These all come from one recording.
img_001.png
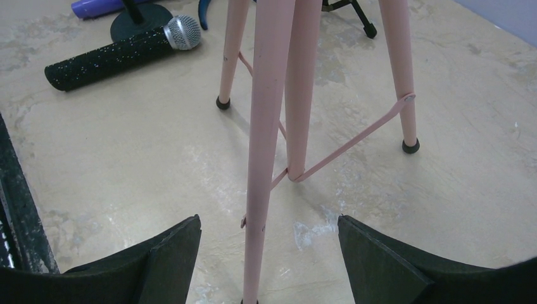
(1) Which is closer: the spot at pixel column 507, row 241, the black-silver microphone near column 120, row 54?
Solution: spot at pixel column 507, row 241
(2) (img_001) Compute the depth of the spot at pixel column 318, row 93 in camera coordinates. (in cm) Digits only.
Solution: 39.7
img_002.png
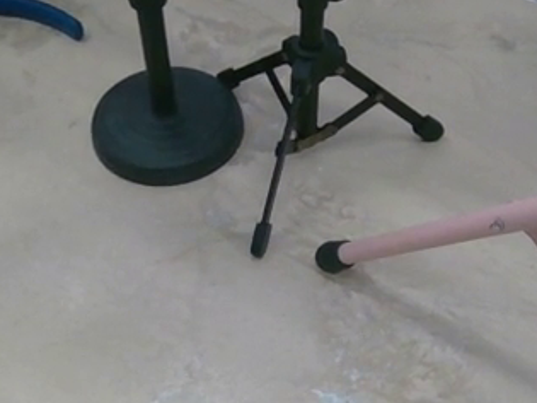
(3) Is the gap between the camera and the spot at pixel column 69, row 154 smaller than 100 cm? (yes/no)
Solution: Yes.
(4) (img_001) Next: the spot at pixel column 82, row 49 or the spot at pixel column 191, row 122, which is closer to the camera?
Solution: spot at pixel column 191, row 122
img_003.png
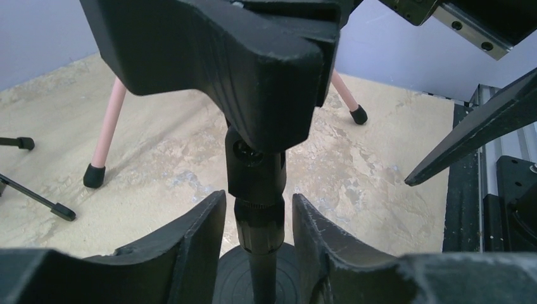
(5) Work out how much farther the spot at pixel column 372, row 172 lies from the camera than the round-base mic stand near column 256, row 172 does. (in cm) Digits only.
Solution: 23.7
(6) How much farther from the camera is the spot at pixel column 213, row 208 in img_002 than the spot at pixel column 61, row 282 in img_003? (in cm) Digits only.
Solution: 46.6
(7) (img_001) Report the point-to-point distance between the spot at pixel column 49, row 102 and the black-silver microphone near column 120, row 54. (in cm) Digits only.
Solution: 13.6
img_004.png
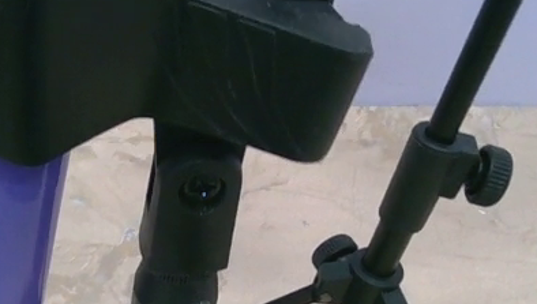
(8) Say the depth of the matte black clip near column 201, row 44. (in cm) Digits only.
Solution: 10.4
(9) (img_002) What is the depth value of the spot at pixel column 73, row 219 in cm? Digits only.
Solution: 49.7
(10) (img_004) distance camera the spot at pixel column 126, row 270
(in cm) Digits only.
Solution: 33.9
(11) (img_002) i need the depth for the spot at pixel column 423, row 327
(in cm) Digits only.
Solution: 44.0
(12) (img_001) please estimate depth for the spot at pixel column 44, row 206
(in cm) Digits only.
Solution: 34.7
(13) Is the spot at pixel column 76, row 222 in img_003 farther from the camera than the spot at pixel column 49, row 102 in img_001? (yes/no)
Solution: No.
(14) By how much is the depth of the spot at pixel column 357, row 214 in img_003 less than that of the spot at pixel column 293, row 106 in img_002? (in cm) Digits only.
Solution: 17.4
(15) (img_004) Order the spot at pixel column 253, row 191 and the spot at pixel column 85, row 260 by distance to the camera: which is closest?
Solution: spot at pixel column 85, row 260
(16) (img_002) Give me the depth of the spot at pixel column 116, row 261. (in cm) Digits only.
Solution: 47.4
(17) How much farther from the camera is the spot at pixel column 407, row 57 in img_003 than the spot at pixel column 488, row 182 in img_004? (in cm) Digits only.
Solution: 29.3
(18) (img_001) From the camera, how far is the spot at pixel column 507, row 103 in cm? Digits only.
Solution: 37.2
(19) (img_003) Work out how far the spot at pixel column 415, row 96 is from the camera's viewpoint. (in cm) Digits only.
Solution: 46.6
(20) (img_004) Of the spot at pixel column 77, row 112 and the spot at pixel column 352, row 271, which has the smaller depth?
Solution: spot at pixel column 77, row 112
